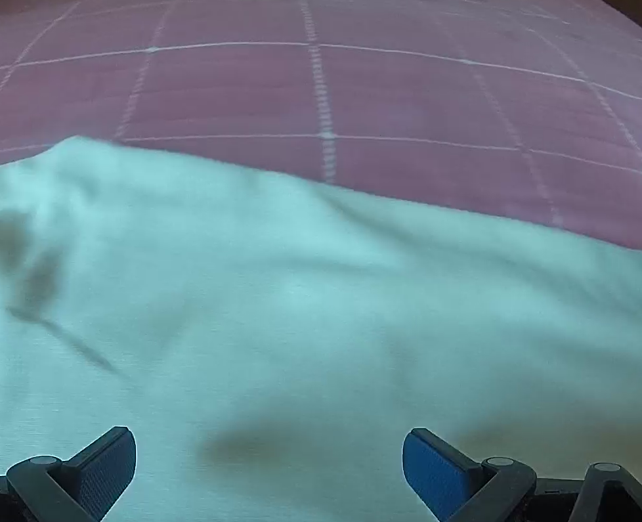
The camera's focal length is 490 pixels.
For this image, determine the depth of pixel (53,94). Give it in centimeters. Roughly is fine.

around 34 cm

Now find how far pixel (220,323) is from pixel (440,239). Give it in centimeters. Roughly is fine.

around 11 cm

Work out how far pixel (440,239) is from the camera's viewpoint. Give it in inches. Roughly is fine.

around 9 in

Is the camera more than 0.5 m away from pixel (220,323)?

no

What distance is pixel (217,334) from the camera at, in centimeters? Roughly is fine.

around 19 cm

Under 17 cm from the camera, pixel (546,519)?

yes

